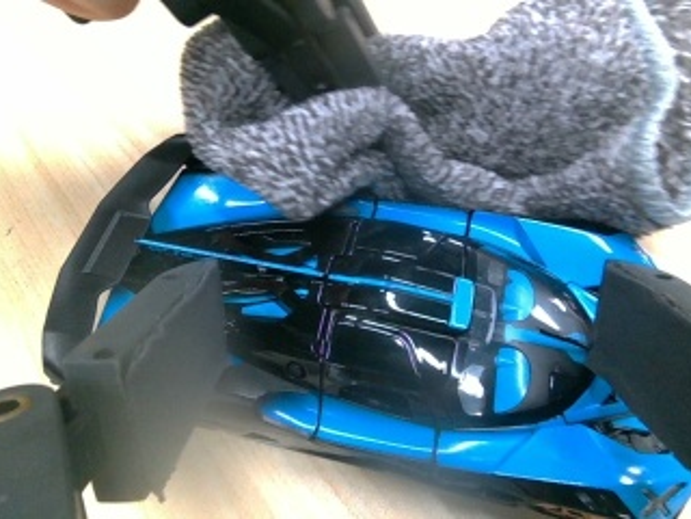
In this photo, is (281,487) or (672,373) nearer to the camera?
(672,373)

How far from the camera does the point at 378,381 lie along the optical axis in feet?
0.307

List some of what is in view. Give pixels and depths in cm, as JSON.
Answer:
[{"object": "cloth", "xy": [469, 98], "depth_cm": 11.2}]

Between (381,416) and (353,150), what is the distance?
0.192ft

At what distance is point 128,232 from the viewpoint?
113 mm

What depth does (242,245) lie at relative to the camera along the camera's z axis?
110 millimetres

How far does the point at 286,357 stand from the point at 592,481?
0.206ft

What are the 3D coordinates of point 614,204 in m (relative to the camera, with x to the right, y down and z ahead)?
(0.059, -0.012, 0.100)

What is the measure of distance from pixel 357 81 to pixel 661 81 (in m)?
0.066

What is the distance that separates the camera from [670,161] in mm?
99

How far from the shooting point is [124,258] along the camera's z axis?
4.36 inches

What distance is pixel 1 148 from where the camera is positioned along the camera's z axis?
0.174 meters

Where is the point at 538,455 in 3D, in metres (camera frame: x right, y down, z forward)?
(0.037, 0.037, 0.088)

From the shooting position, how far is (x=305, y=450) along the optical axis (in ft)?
0.354

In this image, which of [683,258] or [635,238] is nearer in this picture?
[635,238]

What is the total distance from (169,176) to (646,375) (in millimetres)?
112

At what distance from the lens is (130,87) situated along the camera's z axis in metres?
0.187

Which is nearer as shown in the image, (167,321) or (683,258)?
(167,321)
